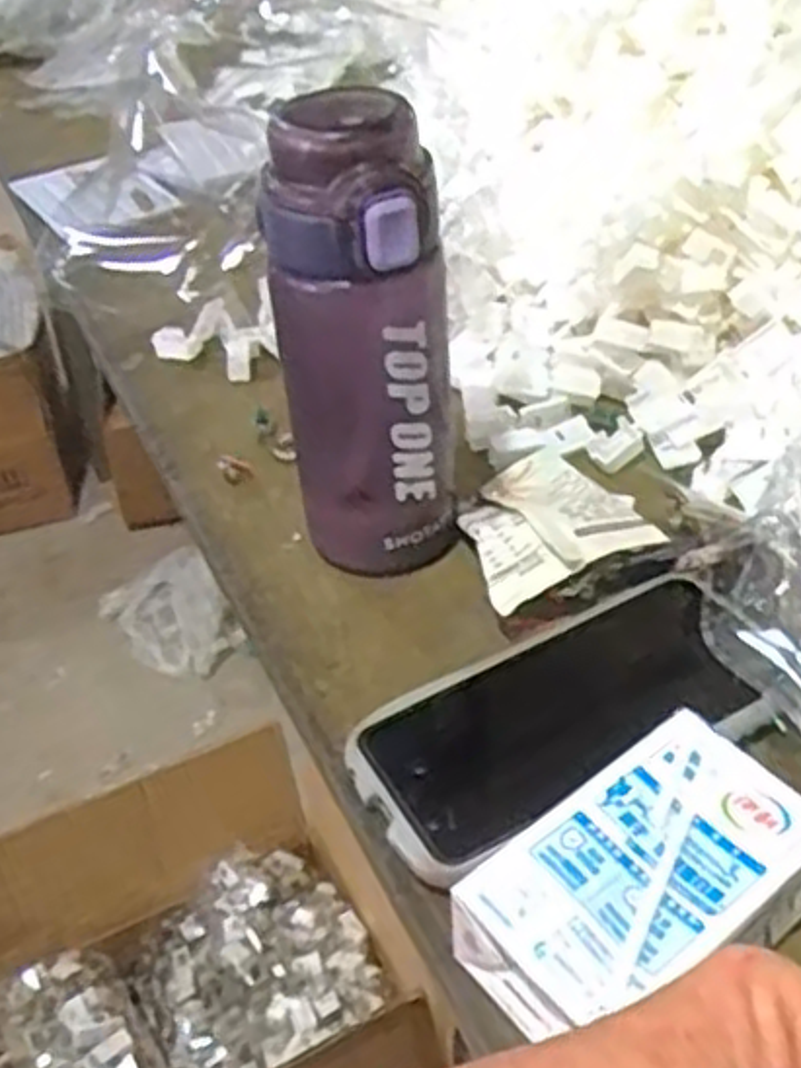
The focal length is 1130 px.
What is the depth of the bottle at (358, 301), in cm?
46.7
